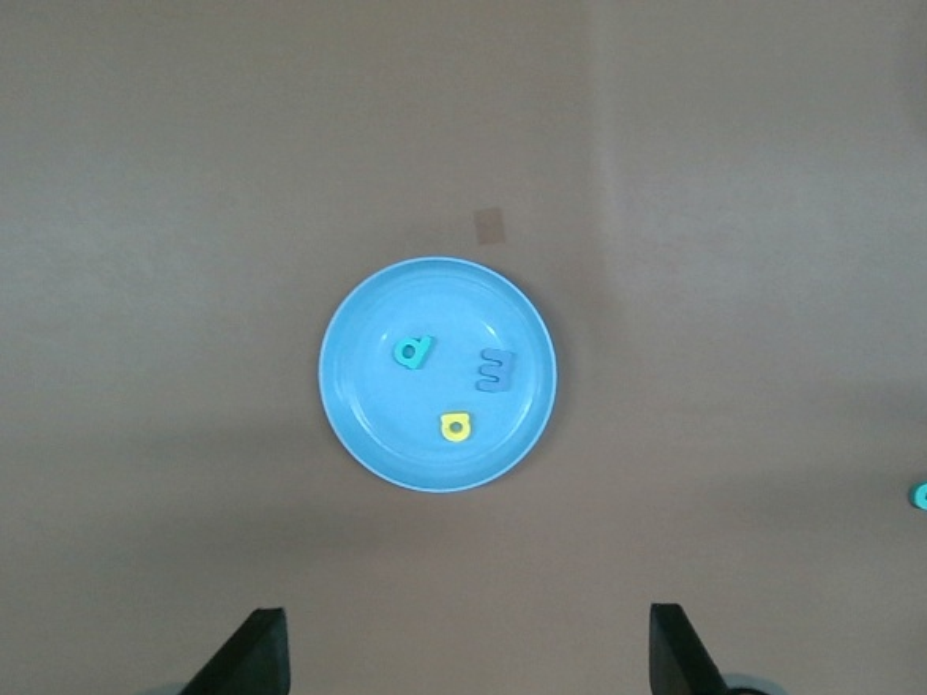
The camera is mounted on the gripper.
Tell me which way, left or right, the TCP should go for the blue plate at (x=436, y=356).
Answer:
Left, that's it.
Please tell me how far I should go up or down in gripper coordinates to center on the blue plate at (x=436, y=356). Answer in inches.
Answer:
Go 2.2 in up.
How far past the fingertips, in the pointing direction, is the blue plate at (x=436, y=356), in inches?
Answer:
Estimated 14.7 in.
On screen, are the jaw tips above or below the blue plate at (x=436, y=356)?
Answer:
The jaw tips appear below the blue plate at (x=436, y=356) in the picture.
